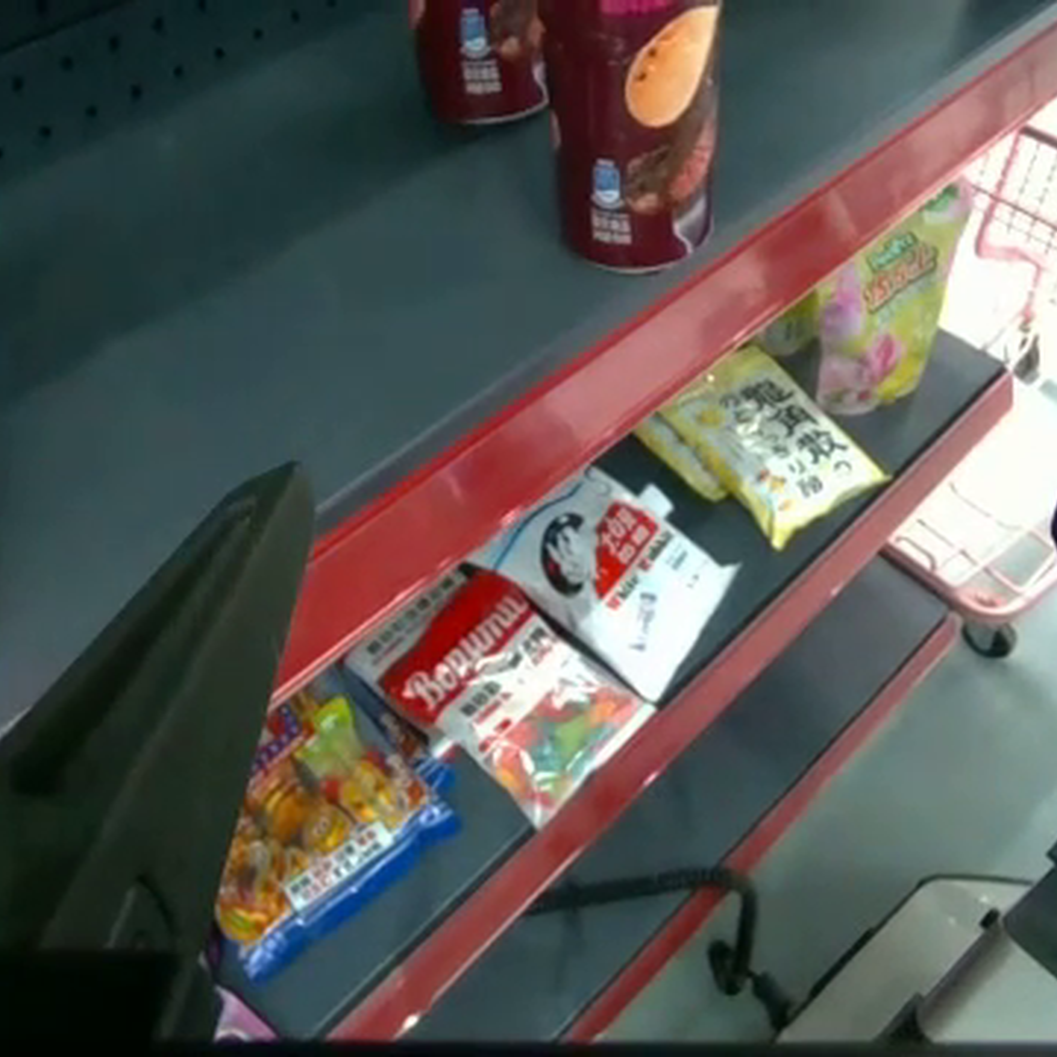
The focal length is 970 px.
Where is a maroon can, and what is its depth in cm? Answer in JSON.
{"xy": [629, 48], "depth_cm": 33.6}
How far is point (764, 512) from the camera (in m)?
0.827
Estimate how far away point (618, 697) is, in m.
0.735
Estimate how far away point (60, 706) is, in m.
0.084
